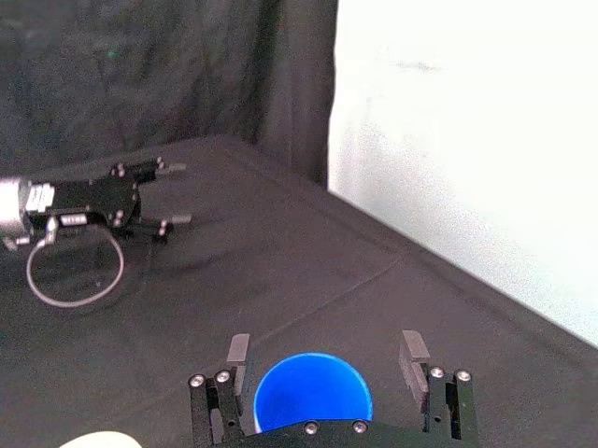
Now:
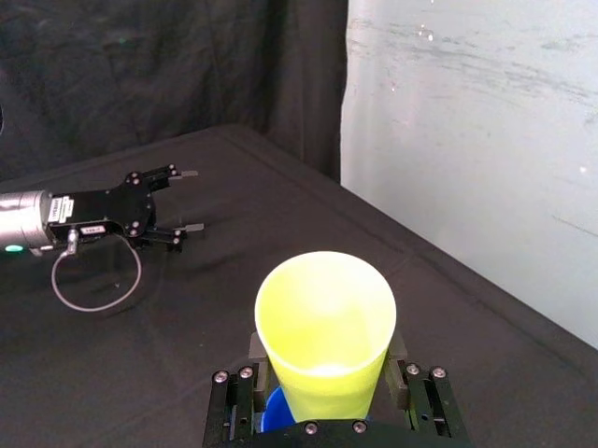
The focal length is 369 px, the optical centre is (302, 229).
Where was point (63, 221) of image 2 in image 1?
[42, 211]
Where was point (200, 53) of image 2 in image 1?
[190, 62]
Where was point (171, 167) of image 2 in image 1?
[158, 161]
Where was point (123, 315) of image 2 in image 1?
[103, 314]
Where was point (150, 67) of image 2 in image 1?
[140, 73]
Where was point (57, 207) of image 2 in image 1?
[36, 195]
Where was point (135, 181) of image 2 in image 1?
[121, 173]
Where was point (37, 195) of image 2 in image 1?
[15, 181]
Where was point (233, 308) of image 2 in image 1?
[220, 306]
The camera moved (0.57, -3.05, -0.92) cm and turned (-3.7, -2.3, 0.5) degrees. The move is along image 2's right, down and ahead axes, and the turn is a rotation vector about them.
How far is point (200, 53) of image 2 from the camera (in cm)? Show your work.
Match in image 1: (190, 62)
Lens distortion: small
With the camera's turn undone = (190, 62) rotated by (3.7, 2.3, -0.5) degrees = (201, 35)
Shift in y = 35 − 53 = -18 px
Pixels from centre = 35 − 229 = -194 px
Depth = (focal length × move down − pixels from centre × move ahead) / shift = (369 × (-3.05) − (-194) × (-0.92)) / (-18) = (-1125.45 − 178.48) / (-18) = -1303.93 / (-18) = 72.4 cm
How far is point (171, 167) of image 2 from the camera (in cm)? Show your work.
Match in image 1: (158, 161)
Lens distortion: small
With the camera's turn undone = (158, 161) rotated by (3.7, 2.3, -0.5) degrees = (172, 138)
Shift in y = 138 − 167 = -29 px
Pixels from centre = 138 − 229 = -91 px
Depth = (focal length × move down − pixels from centre × move ahead) / shift = (369 × (-3.05) − (-91) × (-0.92)) / (-29) = (-1125.45 − 83.72) / (-29) = -1209.17 / (-29) = 41.7 cm
